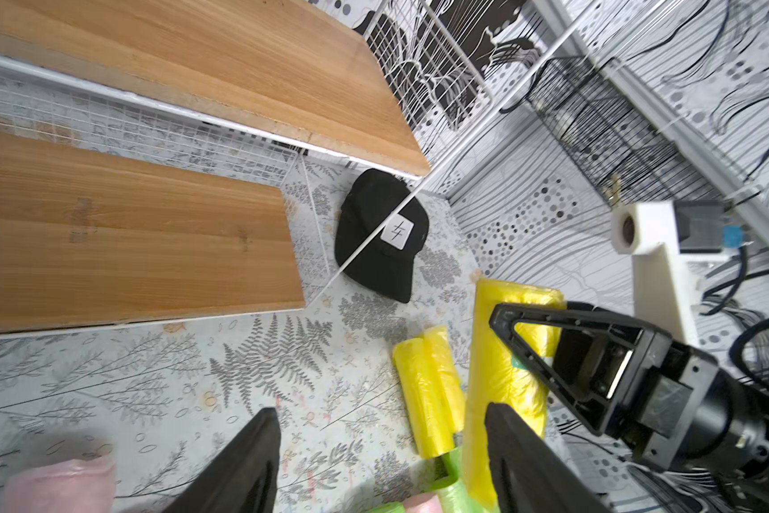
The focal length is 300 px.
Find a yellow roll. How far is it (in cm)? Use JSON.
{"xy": [421, 385], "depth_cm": 40.7}
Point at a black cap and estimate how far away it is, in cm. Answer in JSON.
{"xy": [382, 266], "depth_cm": 50.9}
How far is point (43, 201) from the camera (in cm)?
28.4
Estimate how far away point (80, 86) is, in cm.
12.3
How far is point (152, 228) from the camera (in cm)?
32.9
